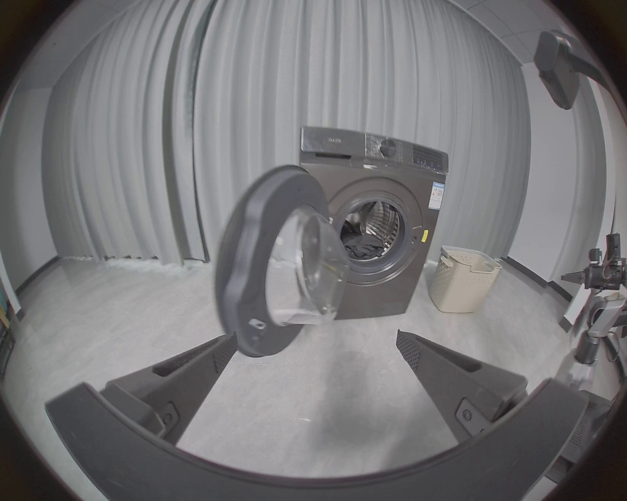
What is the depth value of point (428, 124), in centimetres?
91.8cm
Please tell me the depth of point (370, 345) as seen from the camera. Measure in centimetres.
70.8cm
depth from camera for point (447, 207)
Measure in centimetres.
122.8cm
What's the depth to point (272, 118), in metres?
0.906m
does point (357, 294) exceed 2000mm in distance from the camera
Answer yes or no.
no
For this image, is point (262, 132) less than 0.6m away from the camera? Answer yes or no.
no
